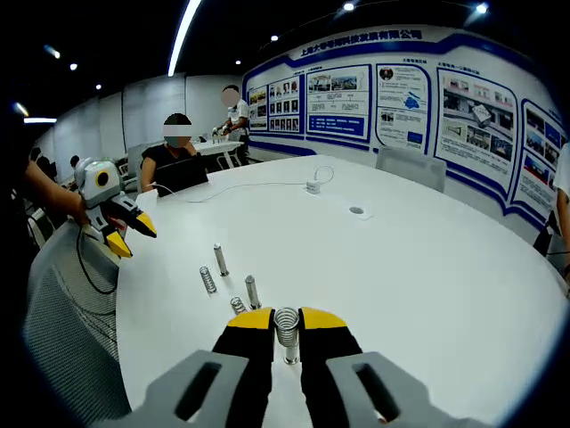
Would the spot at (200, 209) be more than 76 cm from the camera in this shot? no
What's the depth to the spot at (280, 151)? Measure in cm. It's 360.2 cm away.
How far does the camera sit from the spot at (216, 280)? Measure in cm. The camera is 28.1 cm from the spot at (216, 280).
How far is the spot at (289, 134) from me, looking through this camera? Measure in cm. It's roughly 319.4 cm from the lens.
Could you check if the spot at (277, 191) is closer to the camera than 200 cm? yes
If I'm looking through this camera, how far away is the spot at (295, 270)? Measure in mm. Around 304 mm.
